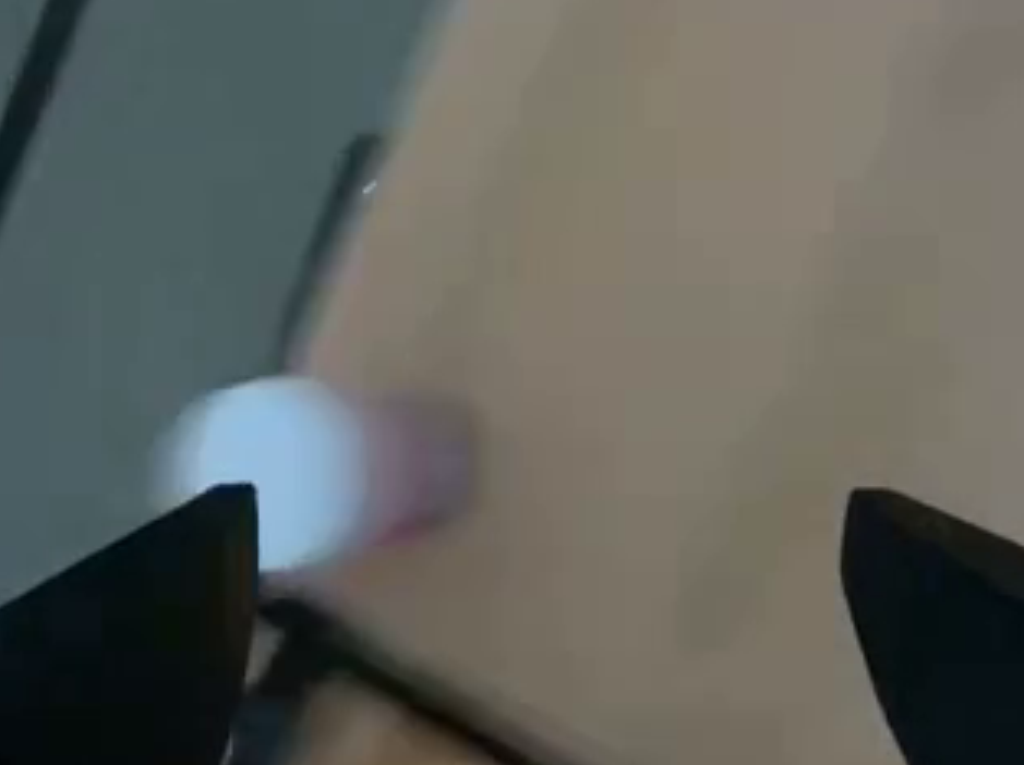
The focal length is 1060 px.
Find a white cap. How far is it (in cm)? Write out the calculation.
Location: (266, 433)
Opposite edges: (188, 409), (362, 520)
Size in the image = √((362 − 188)² + (520 − 409)²) = 206 px
Actual size ≈ 4.2 cm
Distance = focal length × actual size ÷ size in the image = 1060 × 4.2 ÷ 206 = 21.6 cm
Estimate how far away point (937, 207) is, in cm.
24.0
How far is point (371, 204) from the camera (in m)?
0.283
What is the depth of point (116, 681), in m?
0.072
